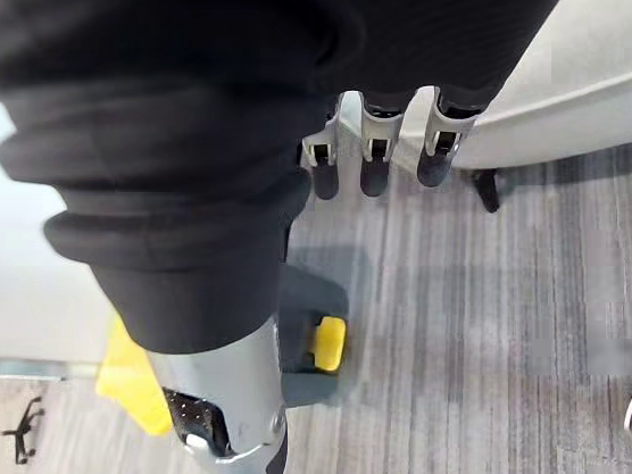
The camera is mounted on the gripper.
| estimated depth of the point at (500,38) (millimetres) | 64 |
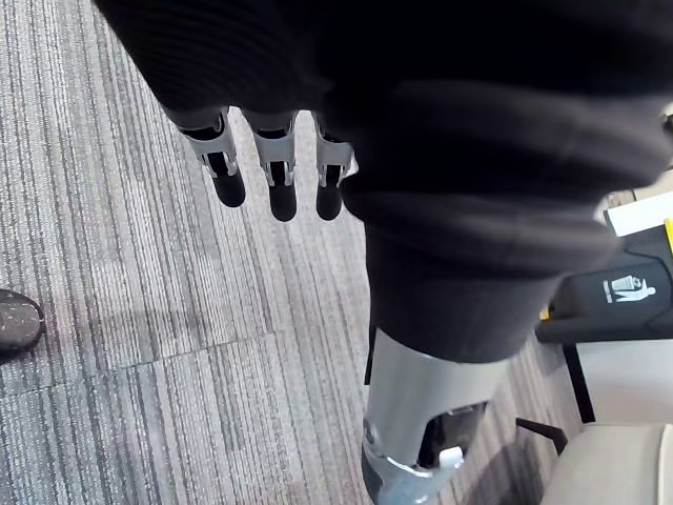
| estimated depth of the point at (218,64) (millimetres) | 76 |
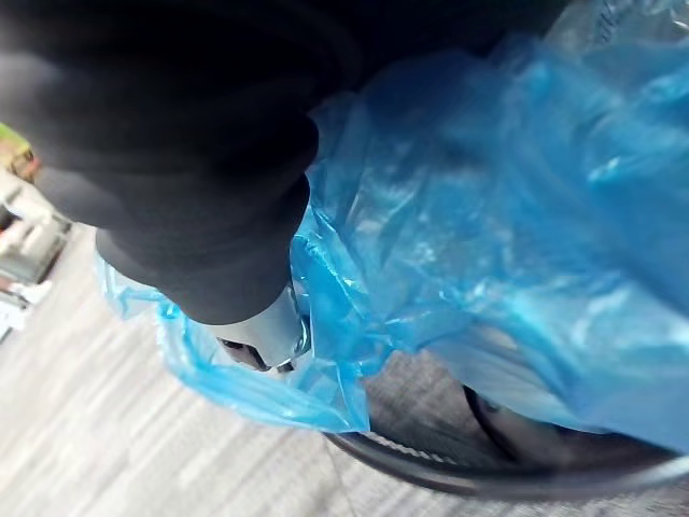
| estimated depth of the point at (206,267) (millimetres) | 79 |
